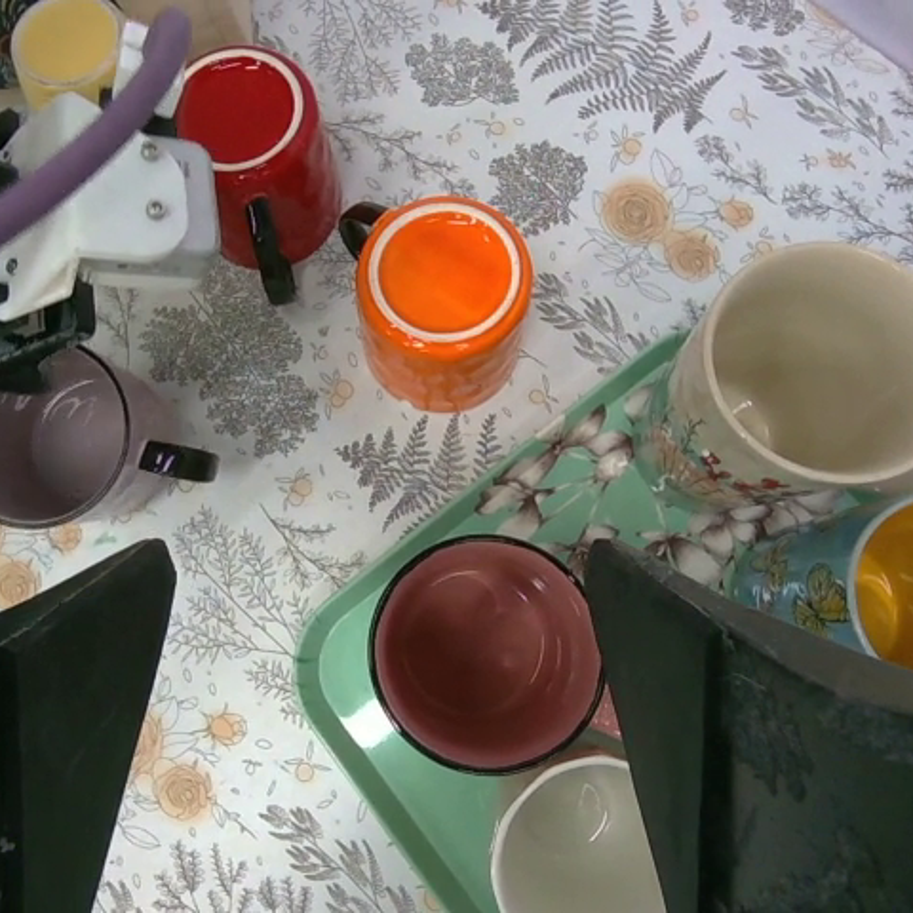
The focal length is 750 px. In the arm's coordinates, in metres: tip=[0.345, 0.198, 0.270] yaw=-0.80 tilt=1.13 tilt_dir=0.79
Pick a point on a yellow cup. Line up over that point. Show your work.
Yellow cup: at (67, 38)
Where the gripper would land: (397, 606)
Gap right in the image ≈ -0.157 m
Gap up in the image ≈ 0.274 m
Image right, in the arm's axes = (cos(yaw), sin(yaw)) = (cos(-0.80), sin(-0.80)) = (0.697, -0.717)
Image up, in the arm's axes = (-sin(yaw), cos(yaw)) = (0.717, 0.697)
Move = gap right × image right + gap up × image up = -0.157 × (0.697, -0.717) + 0.274 × (0.717, 0.697) = (0.087, 0.304) m
New position = tip + move = (0.345, 0.198) + (0.087, 0.304) = (0.432, 0.502) m
Length of the move = √(0.087² + 0.304²) = 0.316 m
Lined up to begin with (within 0.02 m)? 0.316 ≥ 0.02, so no
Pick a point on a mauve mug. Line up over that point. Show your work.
Mauve mug: at (485, 666)
Where the gripper would land: (397, 606)
Gap right in the image ≈ 0.033 m
Gap up in the image ≈ -0.022 m
Image right, in the arm's axes = (cos(yaw), sin(yaw)) = (cos(-0.80), sin(-0.80)) = (0.697, -0.717)
Image up, in the arm's axes = (-sin(yaw), cos(yaw)) = (0.717, 0.697)
Move = gap right × image right + gap up × image up = 0.033 × (0.697, -0.717) + (-0.022) × (0.717, 0.697) = (0.007, -0.039) m
New position = tip + move = (0.345, 0.198) + (0.007, -0.039) = (0.352, 0.159) m
Length of the move = √(0.007² + (-0.039)²) = 0.040 m
Lined up to begin with (within 0.02 m)? 0.040 ≥ 0.02, so no
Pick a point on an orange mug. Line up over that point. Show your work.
Orange mug: at (444, 261)
Where the gripper would land: (397, 606)
Gap right in the image ≈ 0.023 m
Gap up in the image ≈ 0.159 m
Image right, in the arm's axes = (cos(yaw), sin(yaw)) = (cos(-0.80), sin(-0.80)) = (0.697, -0.717)
Image up, in the arm's axes = (-sin(yaw), cos(yaw)) = (0.717, 0.697)
Move = gap right × image right + gap up × image up = 0.023 × (0.697, -0.717) + 0.159 × (0.717, 0.697) = (0.130, 0.094) m
New position = tip + move = (0.345, 0.198) + (0.130, 0.094) = (0.475, 0.292) m
Length of the move = √(0.130² + 0.094²) = 0.160 m
Lined up to begin with (within 0.02 m)? 0.160 ≥ 0.02, so no
